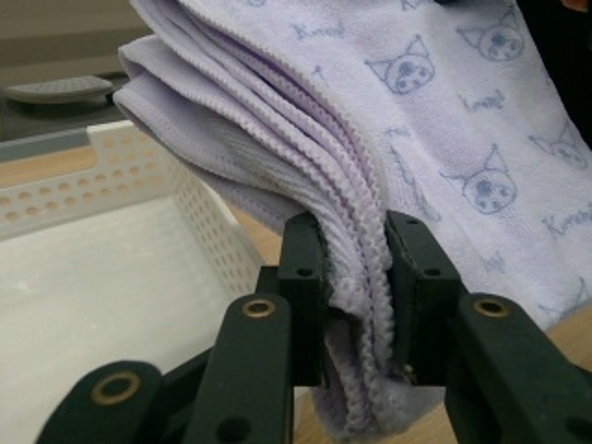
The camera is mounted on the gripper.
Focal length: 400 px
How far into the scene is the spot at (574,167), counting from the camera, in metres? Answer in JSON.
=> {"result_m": 0.188}
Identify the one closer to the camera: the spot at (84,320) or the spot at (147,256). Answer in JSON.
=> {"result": "spot at (84,320)"}
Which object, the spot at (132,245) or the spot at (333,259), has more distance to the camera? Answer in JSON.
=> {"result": "spot at (132,245)"}
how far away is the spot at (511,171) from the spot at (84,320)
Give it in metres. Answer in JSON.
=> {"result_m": 0.296}
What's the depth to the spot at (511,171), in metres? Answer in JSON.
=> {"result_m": 0.179}
